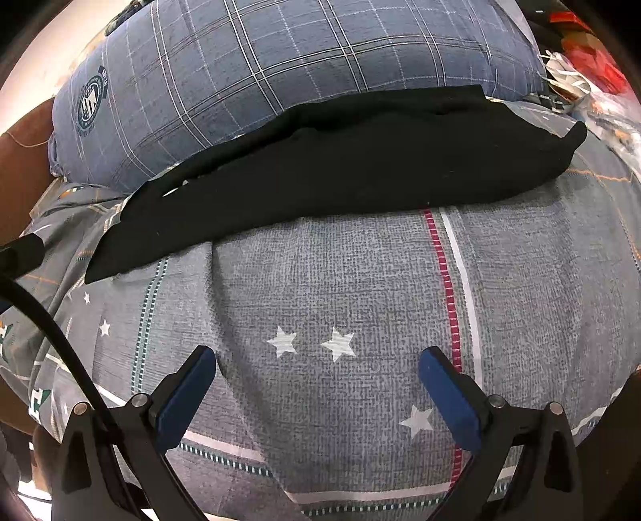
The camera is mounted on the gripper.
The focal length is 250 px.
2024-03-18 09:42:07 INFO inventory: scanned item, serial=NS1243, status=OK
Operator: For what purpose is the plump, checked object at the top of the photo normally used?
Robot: It appears to be a pillow, which is normally used to support the head while resting or sleeping.
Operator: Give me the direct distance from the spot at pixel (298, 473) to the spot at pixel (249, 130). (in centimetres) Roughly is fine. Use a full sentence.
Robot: The segment joining the spot at pixel (298, 473) and the spot at pixel (249, 130) has a length of 48 cm.
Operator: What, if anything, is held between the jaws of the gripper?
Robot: The gripper's jaws are open and hold nothing between them.
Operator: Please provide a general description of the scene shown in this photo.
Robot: A long piece of black fabric lies across a grey, patterned cloth decorated with pale stars and coloured stripes. Behind it is a blue-grey checked pillow bearing a round emblem, with some plastic bags at the upper right. Two dark gripper jaws extend into the view from the bottom.
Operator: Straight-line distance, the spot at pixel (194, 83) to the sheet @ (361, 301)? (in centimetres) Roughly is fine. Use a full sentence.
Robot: Between the spot at pixel (194, 83) and the sheet @ (361, 301), the distance is 48 cm.
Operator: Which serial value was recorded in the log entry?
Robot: The recorded serial value was NS1243.
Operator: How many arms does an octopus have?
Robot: Eight arms
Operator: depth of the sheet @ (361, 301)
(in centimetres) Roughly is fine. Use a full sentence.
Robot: The camera sees the sheet @ (361, 301) at a depth of 13 cm.
